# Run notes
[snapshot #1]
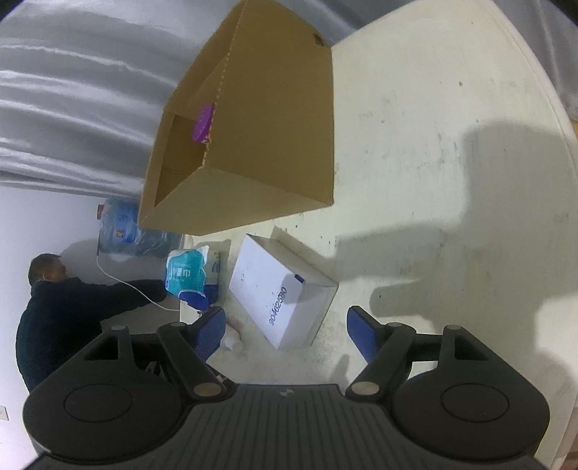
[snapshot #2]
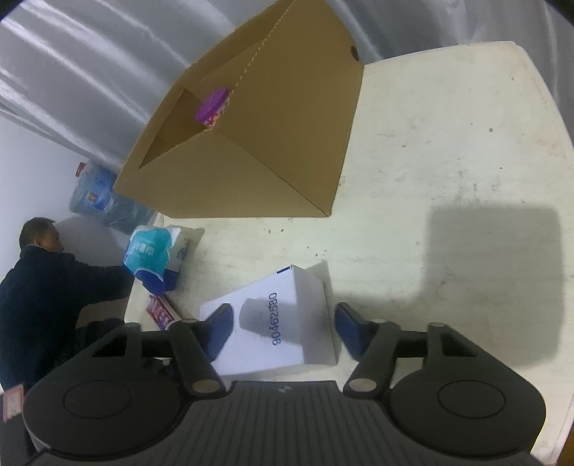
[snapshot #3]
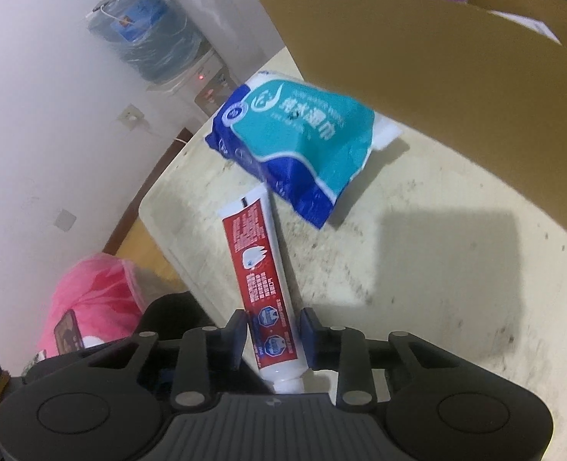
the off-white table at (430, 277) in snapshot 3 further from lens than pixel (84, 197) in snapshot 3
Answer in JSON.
{"answer": false}
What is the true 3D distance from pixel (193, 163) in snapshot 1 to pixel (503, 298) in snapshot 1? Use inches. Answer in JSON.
{"answer_in": 18.2}
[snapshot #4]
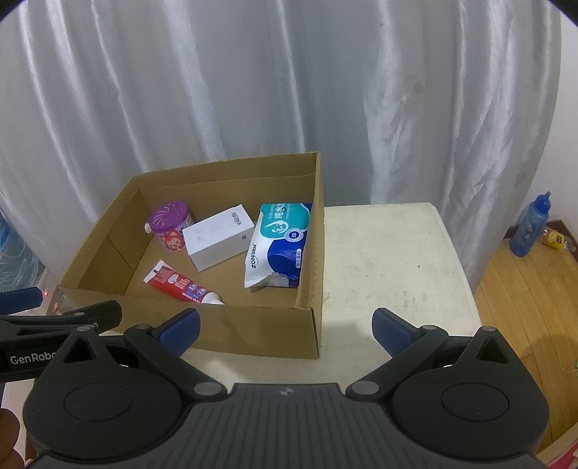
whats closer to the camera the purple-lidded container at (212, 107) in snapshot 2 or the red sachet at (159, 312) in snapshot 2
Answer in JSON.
{"answer": "red sachet"}
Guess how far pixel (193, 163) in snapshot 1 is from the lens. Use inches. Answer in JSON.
{"answer_in": 17.0}
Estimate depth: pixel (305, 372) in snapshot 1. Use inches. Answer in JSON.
{"answer_in": 8.7}
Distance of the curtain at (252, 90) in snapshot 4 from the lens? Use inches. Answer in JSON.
{"answer_in": 16.3}
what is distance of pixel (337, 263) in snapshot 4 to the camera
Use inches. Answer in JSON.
{"answer_in": 13.6}
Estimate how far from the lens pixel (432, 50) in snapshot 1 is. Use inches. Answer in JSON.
{"answer_in": 5.9}
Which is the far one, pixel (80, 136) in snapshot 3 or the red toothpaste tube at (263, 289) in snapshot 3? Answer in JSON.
{"answer": "pixel (80, 136) in snapshot 3"}
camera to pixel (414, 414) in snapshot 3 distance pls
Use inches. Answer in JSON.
{"answer_in": 1.9}
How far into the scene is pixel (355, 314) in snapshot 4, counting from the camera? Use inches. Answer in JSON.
{"answer_in": 11.5}
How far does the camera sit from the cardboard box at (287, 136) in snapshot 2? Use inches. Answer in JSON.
{"answer_in": 6.1}
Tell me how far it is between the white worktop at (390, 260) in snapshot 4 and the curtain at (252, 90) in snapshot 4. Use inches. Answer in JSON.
{"answer_in": 14.4}
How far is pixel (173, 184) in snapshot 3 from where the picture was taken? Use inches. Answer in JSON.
{"answer_in": 10.8}
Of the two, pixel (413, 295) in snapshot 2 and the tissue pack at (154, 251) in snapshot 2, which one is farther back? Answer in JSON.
{"answer": "tissue pack at (154, 251) in snapshot 2"}
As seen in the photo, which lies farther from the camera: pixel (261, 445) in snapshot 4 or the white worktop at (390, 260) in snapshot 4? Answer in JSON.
{"answer": "white worktop at (390, 260) in snapshot 4"}
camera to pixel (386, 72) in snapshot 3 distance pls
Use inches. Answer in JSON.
{"answer_in": 6.1}
